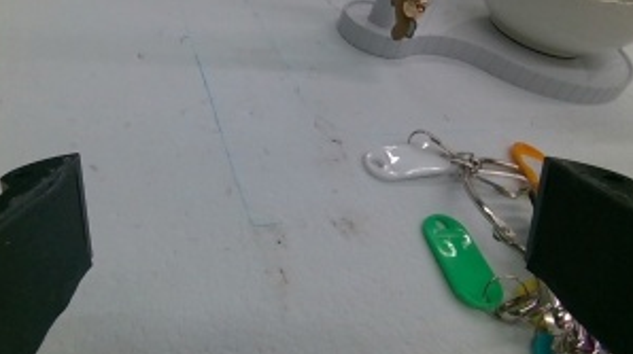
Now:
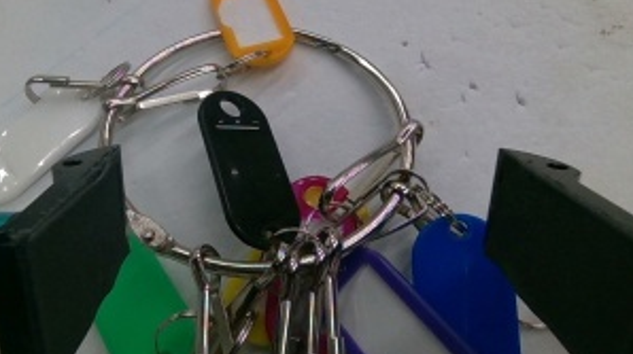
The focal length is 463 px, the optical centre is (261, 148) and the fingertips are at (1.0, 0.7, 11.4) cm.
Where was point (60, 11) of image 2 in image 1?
[421, 109]
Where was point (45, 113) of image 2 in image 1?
[415, 150]
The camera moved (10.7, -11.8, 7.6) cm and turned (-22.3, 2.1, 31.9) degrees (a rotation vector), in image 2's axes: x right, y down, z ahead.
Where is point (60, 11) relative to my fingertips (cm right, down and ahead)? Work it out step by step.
Match in image 1: (421, 109)
Lens distortion: small
Without the rotation = (421, 109) rotated by (22.3, -2.1, -31.9) degrees = (321, -169)
Disparity in x = 321 − 60 = 261 px
Pixels from centre = 321 − 261 = 60 px
Depth = (focal length × move right − pixels from centre × move ahead) / disparity = (463 × 10.7 − 60 × 7.6) / 261 = (4954.1 − 456) / 261 = 4498.1 / 261 = 17.2 cm
Right of the camera = (x − centre x) × depth / focal length = (60 − 261) × 17.2 / 463 = -7.5 cm
Down from the camera = (y − centre y) × depth / focal length = (11 − 148) × 17.2 / 463 = -5.1 cm
Offset = (right, down, depth) − fingertips = (-7.5, -5.1, 17.2) − (1.0, 0.7, 11.4) = (-8.5, -5.8, 5.8) cm
Between the fingers? no
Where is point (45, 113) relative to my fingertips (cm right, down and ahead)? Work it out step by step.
Match in image 1: (415, 150)
Lens distortion: small
Without the rotation = (415, 150) rotated by (22.3, -2.1, -31.9) degrees = (336, -118)
Disparity in x = 336 − 45 = 291 px
Pixels from centre = 336 − 261 = 75 px
Depth = (focal length × move right − pixels from centre × move ahead) / disparity = (463 × 10.7 − 75 × 7.6) / 291 = (4954.1 − 570) / 291 = 4384.1 / 291 = 15.1 cm
Right of the camera = (x − centre x) × depth / focal length = (45 − 261) × 15.1 / 463 = -7.0 cm
Down from the camera = (y − centre y) × depth / focal length = (113 − 148) × 15.1 / 463 = -1.1 cm
Offset = (right, down, depth) − fingertips = (-7.0, -1.1, 15.1) − (1.0, 0.7, 11.4) = (-8.0, -1.8, 3.7) cm
Between the fingers? no
